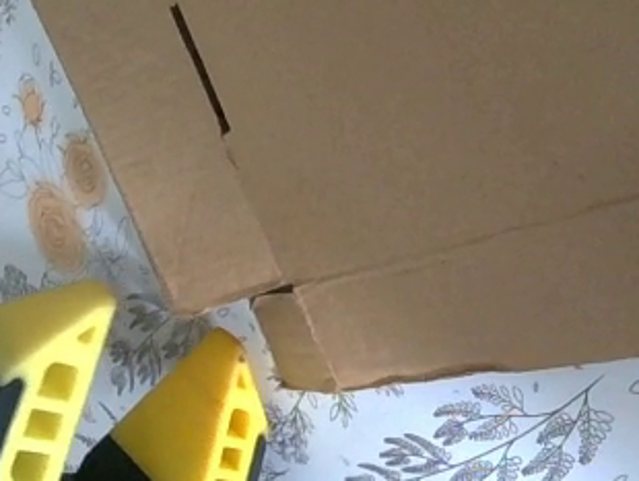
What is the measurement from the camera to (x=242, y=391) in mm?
276

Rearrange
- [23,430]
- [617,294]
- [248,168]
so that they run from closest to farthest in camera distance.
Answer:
[617,294] → [23,430] → [248,168]

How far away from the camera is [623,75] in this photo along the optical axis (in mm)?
173

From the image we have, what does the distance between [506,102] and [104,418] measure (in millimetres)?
263

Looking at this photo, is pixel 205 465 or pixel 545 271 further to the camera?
pixel 205 465

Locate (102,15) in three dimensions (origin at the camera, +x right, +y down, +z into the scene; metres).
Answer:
(-0.066, -0.069, 0.255)

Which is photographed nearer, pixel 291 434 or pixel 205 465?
pixel 205 465

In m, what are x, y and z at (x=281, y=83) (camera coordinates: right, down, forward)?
(-0.010, -0.044, 0.231)

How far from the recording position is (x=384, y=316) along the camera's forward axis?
0.236 meters

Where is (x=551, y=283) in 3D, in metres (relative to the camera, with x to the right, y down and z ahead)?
(0.059, 0.011, 0.200)

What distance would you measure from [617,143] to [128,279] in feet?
0.703

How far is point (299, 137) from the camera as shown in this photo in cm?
23.3

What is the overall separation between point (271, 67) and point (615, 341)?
0.120 m

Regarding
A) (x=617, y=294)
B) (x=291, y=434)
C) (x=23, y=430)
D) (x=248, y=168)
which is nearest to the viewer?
(x=617, y=294)

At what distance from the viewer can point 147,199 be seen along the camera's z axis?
0.265 meters

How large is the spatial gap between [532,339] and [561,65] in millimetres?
71

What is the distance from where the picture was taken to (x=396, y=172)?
0.723 ft

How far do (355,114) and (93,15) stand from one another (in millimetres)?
94

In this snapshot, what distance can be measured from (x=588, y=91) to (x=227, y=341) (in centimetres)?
15.3

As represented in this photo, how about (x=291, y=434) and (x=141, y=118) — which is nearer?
(x=141, y=118)

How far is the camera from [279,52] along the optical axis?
22.8 cm

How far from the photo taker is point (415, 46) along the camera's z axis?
8.09 inches

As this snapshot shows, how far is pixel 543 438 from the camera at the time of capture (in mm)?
217
